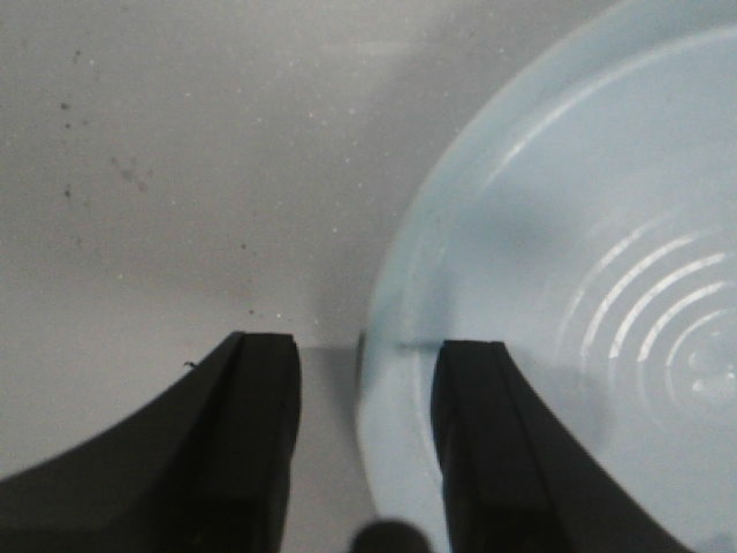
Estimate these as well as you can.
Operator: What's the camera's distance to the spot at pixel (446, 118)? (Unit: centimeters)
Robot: 12.7 cm
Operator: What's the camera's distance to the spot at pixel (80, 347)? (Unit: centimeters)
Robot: 14.8 cm
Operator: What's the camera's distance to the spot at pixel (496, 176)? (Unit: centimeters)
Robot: 12.7 cm
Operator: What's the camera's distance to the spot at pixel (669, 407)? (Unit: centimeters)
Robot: 13.8 cm
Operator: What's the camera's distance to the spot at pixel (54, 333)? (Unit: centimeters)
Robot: 14.8 cm
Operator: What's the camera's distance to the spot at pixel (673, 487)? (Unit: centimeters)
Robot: 14.3 cm
